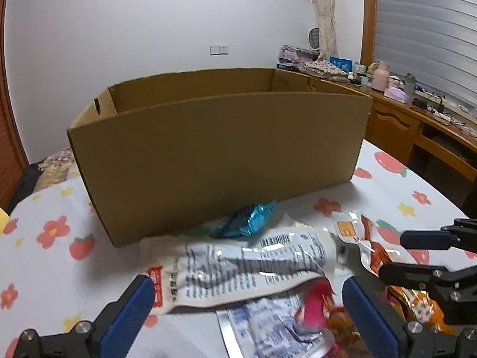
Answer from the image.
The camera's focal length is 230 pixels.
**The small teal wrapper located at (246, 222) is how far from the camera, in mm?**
191 mm.

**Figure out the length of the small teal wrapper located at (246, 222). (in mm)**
60 mm.

